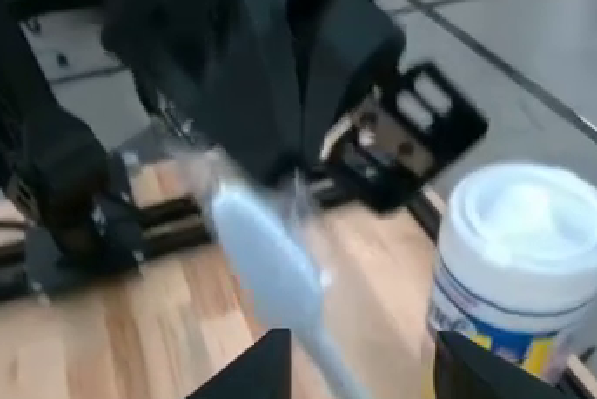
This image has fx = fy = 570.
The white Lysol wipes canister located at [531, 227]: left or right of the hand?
Right
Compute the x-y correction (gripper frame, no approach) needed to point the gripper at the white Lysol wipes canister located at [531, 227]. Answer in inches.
Right by 4.8 in and down by 1.8 in
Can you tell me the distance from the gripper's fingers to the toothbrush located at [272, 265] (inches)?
1.2 in
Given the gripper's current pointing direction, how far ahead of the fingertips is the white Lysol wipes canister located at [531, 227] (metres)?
0.228 m
